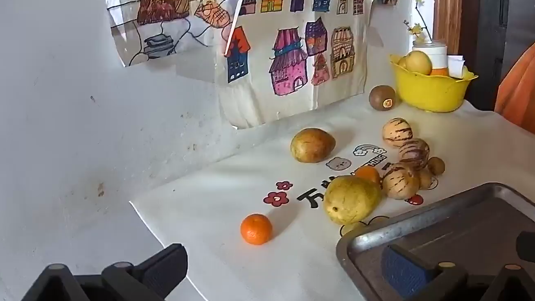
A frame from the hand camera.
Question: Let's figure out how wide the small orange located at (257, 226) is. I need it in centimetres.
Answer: Maybe 3.3 cm.

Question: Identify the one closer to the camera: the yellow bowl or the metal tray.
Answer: That's the metal tray.

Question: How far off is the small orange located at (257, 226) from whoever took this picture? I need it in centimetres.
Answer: It's roughly 31.0 cm from the lens.

